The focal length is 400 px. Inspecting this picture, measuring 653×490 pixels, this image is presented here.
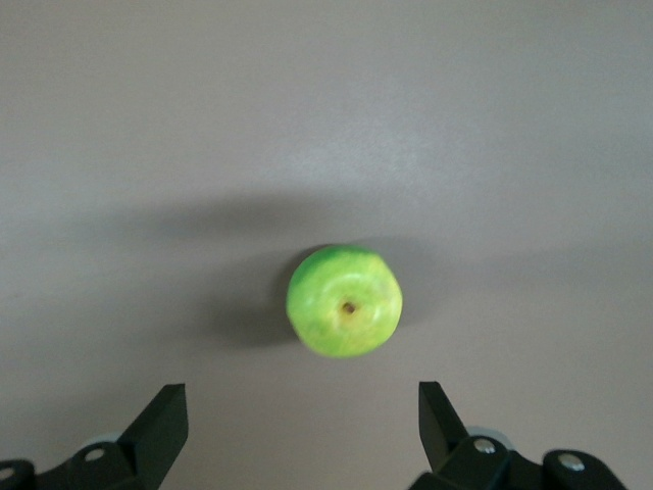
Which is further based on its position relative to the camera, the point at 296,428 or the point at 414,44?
the point at 296,428

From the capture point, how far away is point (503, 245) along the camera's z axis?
33.0 centimetres

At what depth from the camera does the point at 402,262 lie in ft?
1.08

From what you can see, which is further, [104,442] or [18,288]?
[18,288]

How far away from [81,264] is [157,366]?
0.10m

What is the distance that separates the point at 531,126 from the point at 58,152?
375 mm

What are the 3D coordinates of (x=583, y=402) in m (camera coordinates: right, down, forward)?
(0.230, 0.141, 0.353)

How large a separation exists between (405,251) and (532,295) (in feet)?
0.39

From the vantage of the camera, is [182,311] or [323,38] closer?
[323,38]

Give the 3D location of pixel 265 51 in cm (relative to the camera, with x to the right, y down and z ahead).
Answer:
(-4.8, -14.9, 30.1)

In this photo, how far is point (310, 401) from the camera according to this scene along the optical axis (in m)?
0.34

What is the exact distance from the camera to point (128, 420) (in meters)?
0.33

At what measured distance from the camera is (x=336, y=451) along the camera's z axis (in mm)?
348

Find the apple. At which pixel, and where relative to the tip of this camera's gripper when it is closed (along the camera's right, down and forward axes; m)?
[344,300], offset (0.021, -0.023, 0.104)

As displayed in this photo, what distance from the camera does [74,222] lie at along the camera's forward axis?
311 mm

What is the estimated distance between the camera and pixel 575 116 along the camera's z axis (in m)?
0.32

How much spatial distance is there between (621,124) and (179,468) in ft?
1.56

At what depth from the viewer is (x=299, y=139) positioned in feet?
1.02
